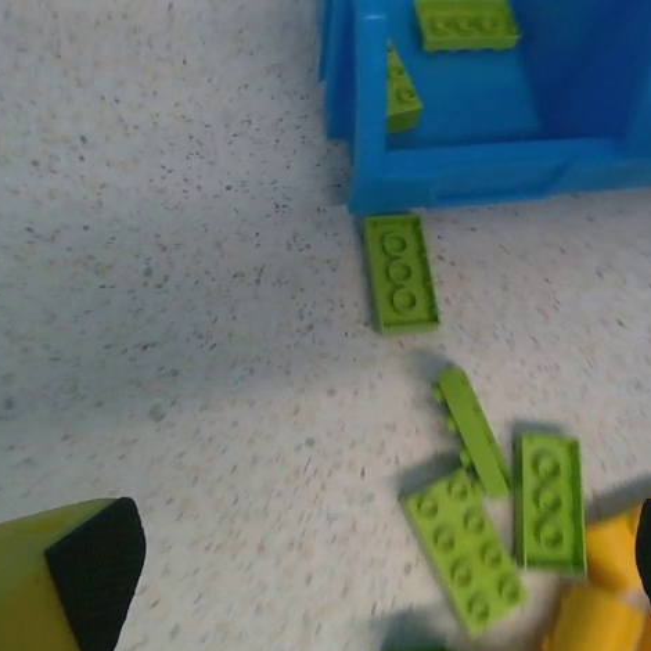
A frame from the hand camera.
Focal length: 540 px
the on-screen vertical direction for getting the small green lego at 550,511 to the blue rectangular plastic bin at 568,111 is up
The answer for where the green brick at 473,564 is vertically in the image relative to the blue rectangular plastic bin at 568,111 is down.
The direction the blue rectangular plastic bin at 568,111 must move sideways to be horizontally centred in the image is left.
